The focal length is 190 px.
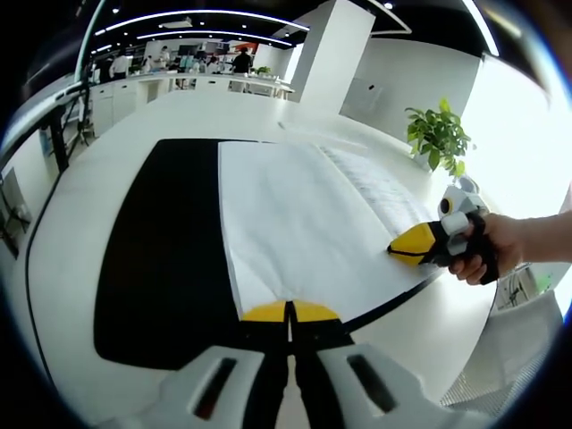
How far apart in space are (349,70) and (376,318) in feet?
10.697

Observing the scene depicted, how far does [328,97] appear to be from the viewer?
8.277 ft

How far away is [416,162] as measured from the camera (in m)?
0.741

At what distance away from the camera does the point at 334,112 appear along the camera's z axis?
274.8cm

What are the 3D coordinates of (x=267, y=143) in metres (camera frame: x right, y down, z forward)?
(-0.036, -0.125, 0.312)

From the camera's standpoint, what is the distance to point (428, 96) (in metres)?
1.707

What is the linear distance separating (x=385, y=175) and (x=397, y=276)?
0.275 m

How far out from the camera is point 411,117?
0.712 metres

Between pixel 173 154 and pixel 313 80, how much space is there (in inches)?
110.17

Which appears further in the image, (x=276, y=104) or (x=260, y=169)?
(x=276, y=104)

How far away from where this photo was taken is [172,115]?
0.358 m

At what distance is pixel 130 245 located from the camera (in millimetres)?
114

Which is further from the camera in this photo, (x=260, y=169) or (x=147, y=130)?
(x=147, y=130)

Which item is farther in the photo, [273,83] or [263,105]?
[273,83]

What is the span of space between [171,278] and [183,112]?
1.526ft

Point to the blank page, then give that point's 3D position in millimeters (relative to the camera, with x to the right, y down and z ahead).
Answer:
(304, 224), at (16, 10, 185)

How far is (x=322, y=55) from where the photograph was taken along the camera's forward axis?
76.77 inches

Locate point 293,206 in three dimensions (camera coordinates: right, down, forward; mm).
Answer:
(6, -9, 203)
